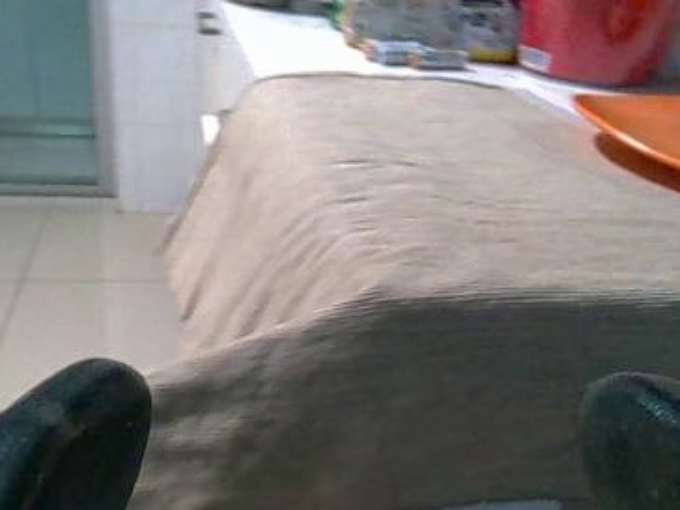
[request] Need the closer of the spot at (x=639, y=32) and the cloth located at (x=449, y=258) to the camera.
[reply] The cloth located at (x=449, y=258).
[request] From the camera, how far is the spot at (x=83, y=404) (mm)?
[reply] 79 millimeters.
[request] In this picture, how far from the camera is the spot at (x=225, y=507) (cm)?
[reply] 23.4 centimeters.
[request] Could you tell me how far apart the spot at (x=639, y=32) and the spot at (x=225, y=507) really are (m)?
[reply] 0.485 meters.
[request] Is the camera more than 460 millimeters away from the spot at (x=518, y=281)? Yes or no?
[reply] No.
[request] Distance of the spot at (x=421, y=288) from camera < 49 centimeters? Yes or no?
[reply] Yes.
